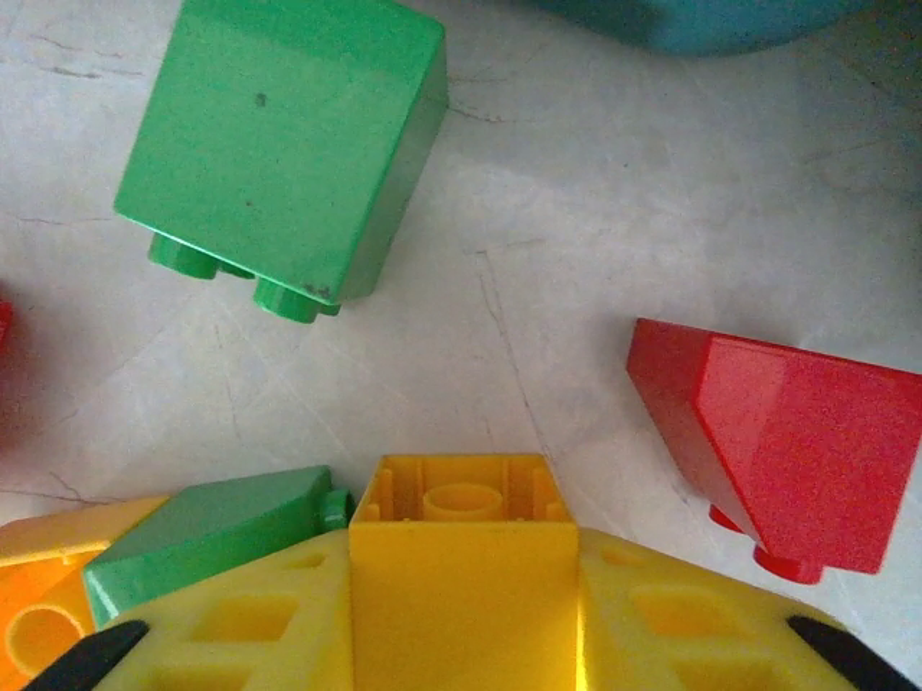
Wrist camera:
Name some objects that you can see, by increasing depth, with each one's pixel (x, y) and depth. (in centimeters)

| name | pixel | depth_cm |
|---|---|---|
| green toy block | [285, 144] | 7.2 |
| red toy block | [810, 457] | 7.6 |
| green toy block | [202, 531] | 8.5 |

